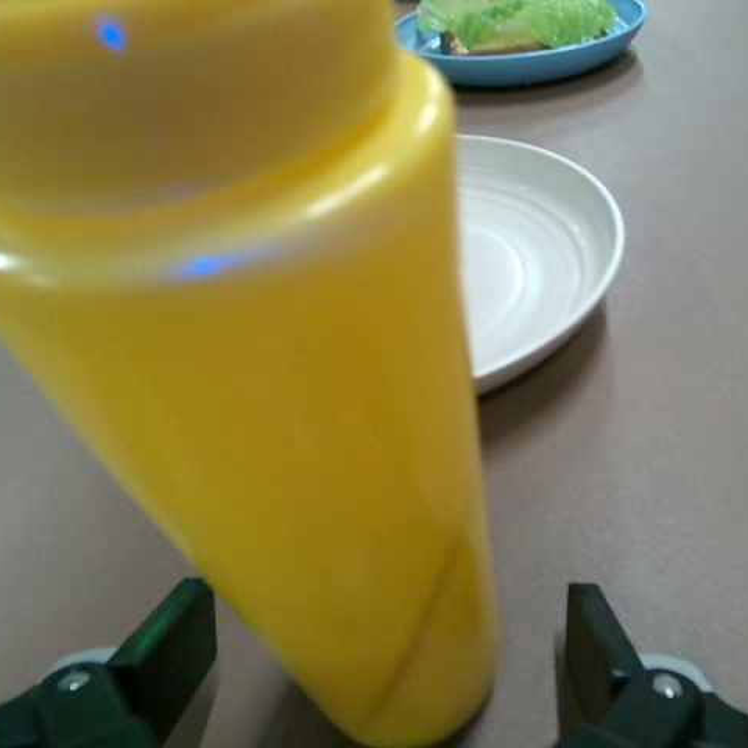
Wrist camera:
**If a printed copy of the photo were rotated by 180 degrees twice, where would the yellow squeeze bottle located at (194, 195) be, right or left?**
Left

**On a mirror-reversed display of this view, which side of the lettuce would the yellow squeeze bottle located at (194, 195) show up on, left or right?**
Right

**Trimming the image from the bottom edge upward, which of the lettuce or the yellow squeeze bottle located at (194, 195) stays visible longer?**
The lettuce

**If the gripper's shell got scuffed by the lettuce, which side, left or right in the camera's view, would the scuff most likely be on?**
Right

